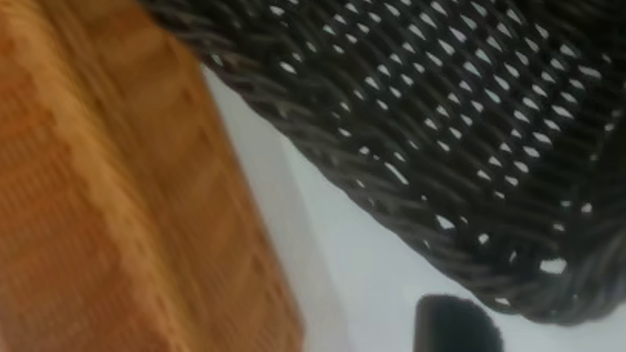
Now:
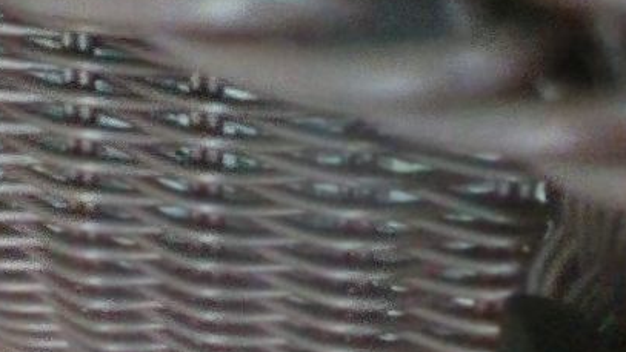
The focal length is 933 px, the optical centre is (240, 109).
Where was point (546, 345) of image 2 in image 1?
on the gripper
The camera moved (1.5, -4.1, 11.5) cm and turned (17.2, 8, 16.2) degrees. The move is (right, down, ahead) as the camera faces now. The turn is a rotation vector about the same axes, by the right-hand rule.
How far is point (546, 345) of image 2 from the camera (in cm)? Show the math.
In image 1: it moves with the camera, so can't triangulate
Estimated depth ≈ 10.7 cm
